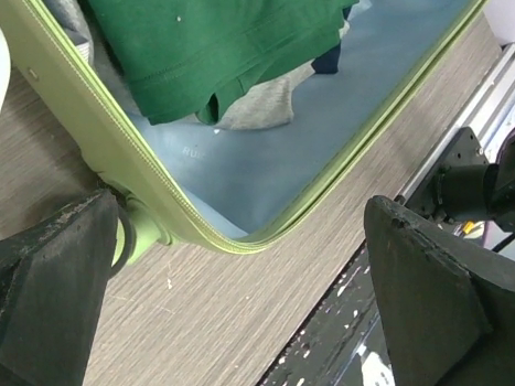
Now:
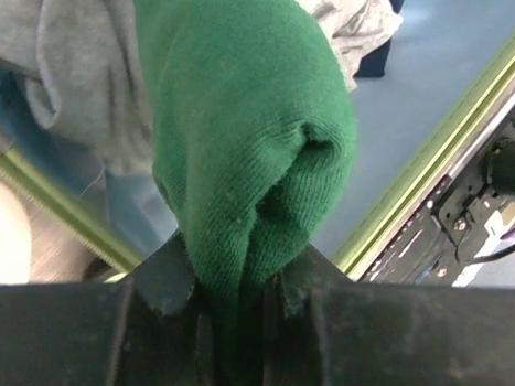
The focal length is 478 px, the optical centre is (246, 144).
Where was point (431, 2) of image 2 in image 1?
[371, 25]
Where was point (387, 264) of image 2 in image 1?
[353, 279]
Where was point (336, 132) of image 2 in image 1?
moved
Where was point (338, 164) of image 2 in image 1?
moved
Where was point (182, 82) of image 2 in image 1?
moved
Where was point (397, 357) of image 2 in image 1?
on the gripper
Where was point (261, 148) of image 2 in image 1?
moved
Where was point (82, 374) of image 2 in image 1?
on the gripper
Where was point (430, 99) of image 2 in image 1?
[381, 77]
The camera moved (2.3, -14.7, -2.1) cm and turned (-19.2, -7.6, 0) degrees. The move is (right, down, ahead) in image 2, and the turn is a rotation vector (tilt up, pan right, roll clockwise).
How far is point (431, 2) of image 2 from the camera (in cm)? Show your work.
Same point in image 1: (371, 25)
Lens distortion: small
Corrected for the turn = (371, 25) rotated by (19.2, 7.6, 0) degrees = (470, -181)
Shift in y = -181 - 2 = -183 px
Pixels from centre = -181 - 144 = -325 px
Depth = (focal length × move down - pixels from centre × move ahead) / shift = (478 × (-14.7) - (-325) × (-2.1)) / (-183) = (-7026.6 - 682.5) / (-183) = -7709.1 / (-183) = 42.1 cm
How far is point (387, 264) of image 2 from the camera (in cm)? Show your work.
Same point in image 1: (353, 279)
Lens distortion: small
Corrected for the turn = (353, 279) rotated by (19.2, 7.6, 0) degrees = (417, 117)
Shift in y = 117 - 264 = -147 px
Pixels from centre = 117 - 144 = -27 px
Depth = (focal length × move down - pixels from centre × move ahead) / shift = (478 × (-14.7) - (-27) × (-2.1)) / (-147) = (-7026.6 - 56.7) / (-147) = -7083.3 / (-147) = 48.2 cm
